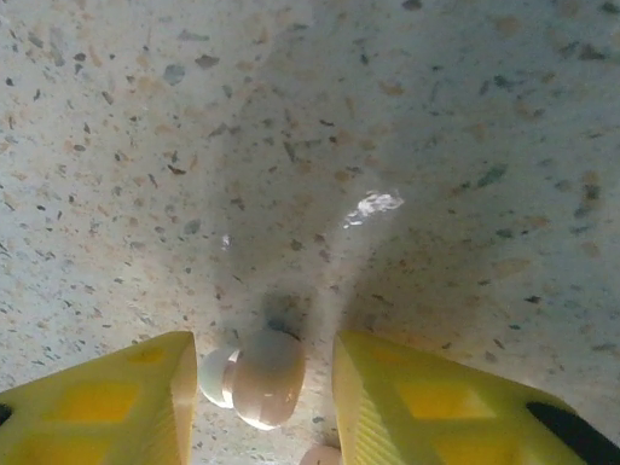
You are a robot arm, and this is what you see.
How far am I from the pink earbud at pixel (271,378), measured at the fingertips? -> It's 5 mm.
